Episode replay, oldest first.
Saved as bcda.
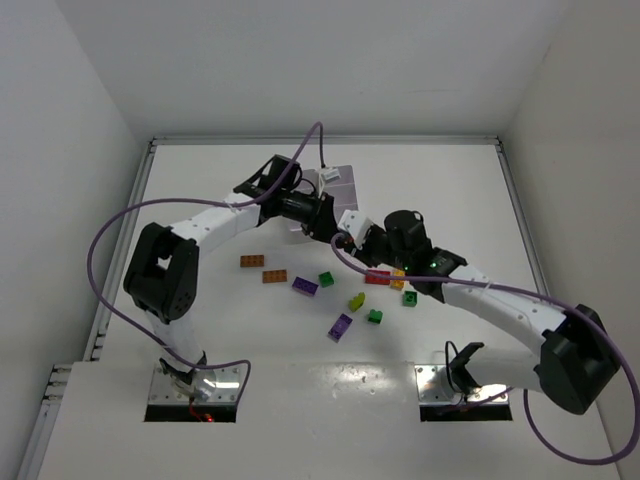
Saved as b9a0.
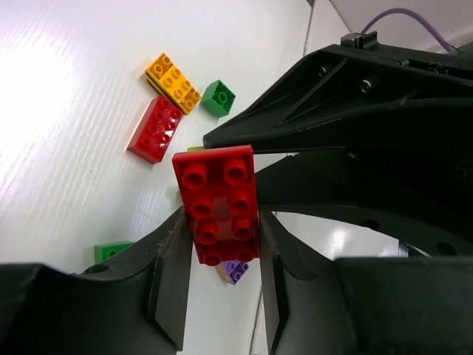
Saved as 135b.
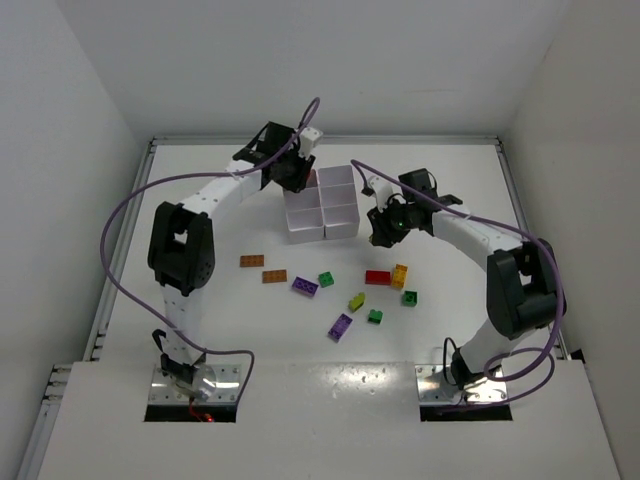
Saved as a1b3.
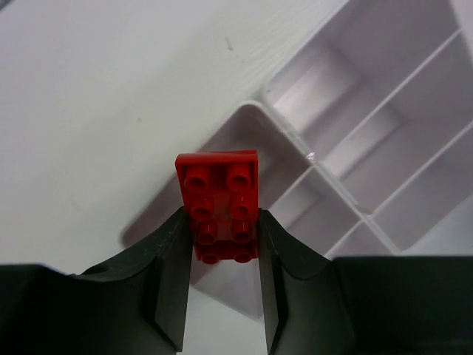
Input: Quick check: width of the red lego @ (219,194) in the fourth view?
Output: ~1.3 inches
